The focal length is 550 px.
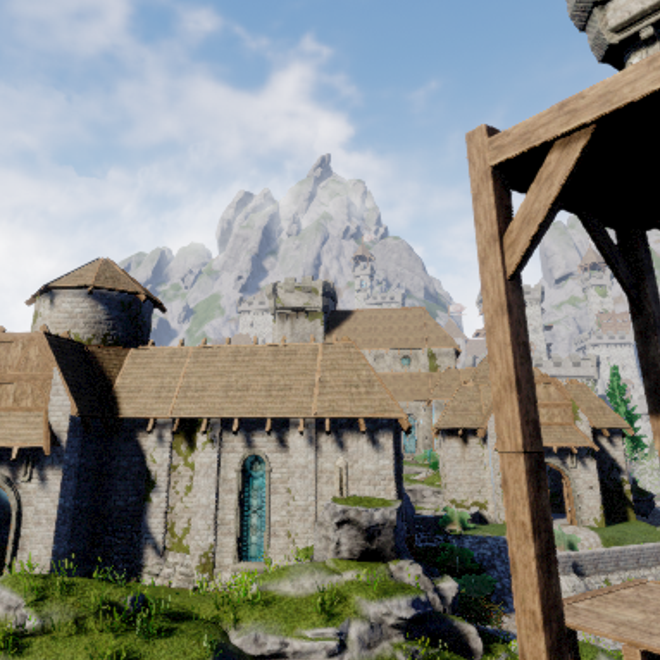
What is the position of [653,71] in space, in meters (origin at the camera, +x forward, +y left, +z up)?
(4.31, -2.59, 2.08)

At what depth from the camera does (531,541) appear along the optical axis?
16.2 ft

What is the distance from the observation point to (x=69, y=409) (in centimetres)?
2081

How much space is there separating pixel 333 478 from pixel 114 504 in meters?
8.99

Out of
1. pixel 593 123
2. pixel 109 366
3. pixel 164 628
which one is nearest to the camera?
pixel 593 123

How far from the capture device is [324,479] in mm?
22135

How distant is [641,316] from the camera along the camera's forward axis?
23.6 ft

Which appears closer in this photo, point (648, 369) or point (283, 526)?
point (648, 369)

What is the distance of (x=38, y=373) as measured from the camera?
21245 mm

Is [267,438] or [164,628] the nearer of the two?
[164,628]

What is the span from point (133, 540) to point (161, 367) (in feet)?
22.5

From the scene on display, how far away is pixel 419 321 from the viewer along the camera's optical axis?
66.8 meters

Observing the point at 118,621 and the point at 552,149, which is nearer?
the point at 552,149

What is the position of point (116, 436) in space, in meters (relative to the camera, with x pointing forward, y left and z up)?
(23.55, 9.03, -4.35)

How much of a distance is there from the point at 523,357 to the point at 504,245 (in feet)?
3.56

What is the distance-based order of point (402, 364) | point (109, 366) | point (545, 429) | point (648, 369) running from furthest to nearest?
point (402, 364) → point (545, 429) → point (109, 366) → point (648, 369)

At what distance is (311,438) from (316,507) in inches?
98.0

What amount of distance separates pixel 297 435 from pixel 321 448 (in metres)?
1.07

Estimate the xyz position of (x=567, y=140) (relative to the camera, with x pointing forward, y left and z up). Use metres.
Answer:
(4.96, -2.17, 1.75)

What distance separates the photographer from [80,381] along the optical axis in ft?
73.1

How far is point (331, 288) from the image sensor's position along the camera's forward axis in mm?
67003

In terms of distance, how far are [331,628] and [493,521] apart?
2775 cm

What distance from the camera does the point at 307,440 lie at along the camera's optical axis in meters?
22.3
